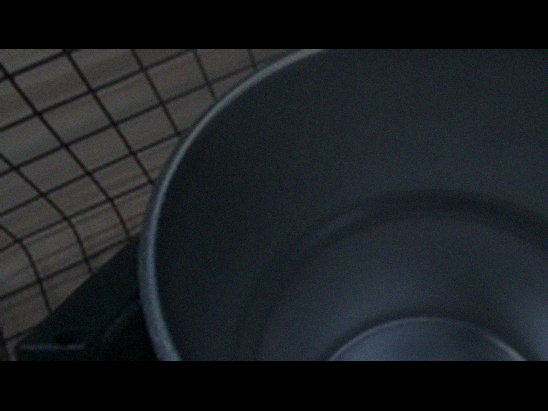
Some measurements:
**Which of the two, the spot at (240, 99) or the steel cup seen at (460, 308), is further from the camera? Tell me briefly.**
That would be the steel cup seen at (460, 308).

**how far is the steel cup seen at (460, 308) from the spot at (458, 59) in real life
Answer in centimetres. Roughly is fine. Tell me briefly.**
Around 6 cm.

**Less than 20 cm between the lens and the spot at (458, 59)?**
yes

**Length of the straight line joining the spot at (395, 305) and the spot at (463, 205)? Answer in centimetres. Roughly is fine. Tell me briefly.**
Just about 3 cm.

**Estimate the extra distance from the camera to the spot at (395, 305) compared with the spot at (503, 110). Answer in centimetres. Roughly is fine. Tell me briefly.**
Just about 3 cm.

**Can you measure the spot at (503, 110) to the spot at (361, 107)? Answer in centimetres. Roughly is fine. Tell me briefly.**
approx 2 cm

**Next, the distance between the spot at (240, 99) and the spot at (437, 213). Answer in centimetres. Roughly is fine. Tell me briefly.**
Roughly 5 cm.

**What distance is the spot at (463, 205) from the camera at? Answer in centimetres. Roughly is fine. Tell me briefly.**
11 cm or so.

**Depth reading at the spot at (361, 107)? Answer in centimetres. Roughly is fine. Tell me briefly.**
9 cm, roughly.

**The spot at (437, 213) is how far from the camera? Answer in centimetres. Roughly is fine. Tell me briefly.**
The camera is 11 cm from the spot at (437, 213).

